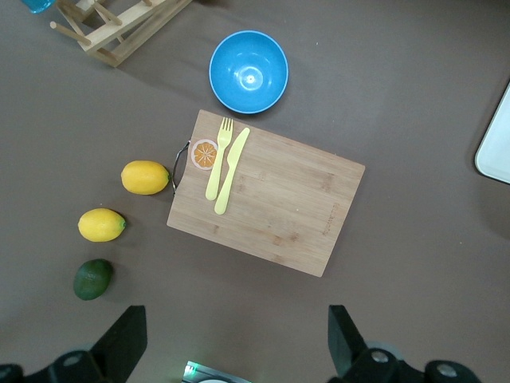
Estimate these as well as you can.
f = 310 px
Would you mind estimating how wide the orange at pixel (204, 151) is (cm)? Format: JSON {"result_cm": 4.6}
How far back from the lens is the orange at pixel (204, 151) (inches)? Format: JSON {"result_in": 23.0}
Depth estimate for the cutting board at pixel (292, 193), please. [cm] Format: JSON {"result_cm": 59.5}
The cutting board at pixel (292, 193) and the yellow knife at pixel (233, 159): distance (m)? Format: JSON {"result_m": 0.131}
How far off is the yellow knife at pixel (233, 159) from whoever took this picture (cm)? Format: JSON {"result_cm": 58.5}
